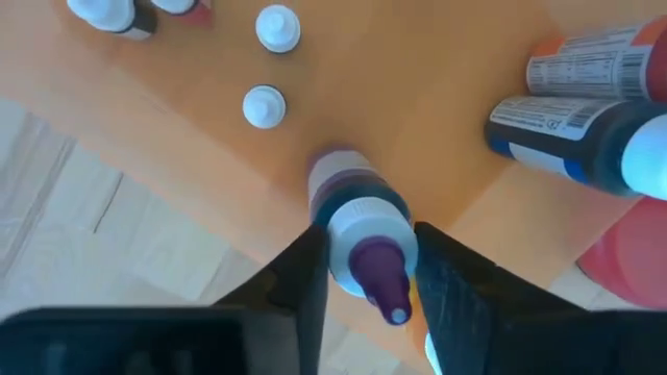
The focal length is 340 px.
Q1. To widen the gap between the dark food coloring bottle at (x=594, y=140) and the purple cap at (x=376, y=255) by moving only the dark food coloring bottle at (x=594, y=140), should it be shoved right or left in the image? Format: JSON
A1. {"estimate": "right"}

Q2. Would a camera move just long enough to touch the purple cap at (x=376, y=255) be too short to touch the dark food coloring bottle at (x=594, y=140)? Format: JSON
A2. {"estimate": "yes"}

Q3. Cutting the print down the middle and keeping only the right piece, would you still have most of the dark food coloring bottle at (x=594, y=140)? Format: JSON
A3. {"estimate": "yes"}

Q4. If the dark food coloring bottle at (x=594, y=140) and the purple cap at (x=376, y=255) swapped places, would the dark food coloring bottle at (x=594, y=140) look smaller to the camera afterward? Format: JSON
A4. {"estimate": "no"}

